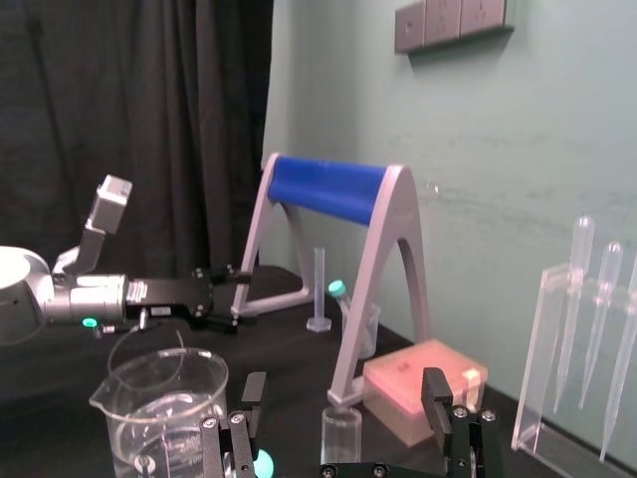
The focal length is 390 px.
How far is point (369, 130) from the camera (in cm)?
100.6
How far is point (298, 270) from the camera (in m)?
1.372
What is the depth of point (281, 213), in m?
1.412
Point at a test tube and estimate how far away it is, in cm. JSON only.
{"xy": [317, 324], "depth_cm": 64.2}
